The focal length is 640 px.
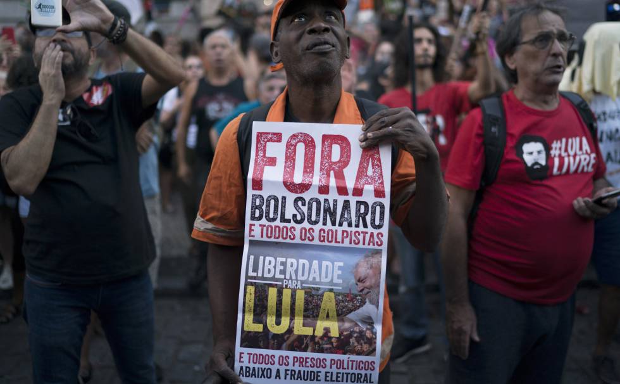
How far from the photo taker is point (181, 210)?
9.85 m

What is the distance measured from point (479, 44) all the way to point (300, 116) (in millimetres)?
3007

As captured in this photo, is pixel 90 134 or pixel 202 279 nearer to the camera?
pixel 90 134

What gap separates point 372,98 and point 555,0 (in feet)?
6.39

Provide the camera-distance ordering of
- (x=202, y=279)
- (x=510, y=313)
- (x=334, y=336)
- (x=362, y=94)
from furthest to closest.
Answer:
(x=202, y=279)
(x=362, y=94)
(x=510, y=313)
(x=334, y=336)

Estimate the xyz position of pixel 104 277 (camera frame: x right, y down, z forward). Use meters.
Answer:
(-0.97, 0.40, 3.01)

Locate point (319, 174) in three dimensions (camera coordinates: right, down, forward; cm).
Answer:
(3, -6, 208)

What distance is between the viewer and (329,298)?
2.05m

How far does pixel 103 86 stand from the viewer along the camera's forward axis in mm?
3160

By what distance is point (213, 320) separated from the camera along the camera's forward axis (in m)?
2.27

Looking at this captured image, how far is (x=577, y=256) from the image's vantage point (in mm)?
2908

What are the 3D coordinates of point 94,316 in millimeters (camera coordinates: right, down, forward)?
(-1605, 926, 4773)

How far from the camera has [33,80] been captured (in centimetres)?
406

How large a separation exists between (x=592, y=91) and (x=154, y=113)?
112 inches

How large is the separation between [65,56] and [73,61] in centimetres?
4

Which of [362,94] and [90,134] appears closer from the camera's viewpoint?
[90,134]

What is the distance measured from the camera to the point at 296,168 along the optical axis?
210 centimetres

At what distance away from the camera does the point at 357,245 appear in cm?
205

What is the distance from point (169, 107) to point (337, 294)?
19.9 feet

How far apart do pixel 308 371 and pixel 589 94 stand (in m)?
3.13

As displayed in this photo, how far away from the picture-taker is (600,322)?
4.44 m

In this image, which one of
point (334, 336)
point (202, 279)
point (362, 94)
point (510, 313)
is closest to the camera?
point (334, 336)

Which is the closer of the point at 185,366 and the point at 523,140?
the point at 523,140
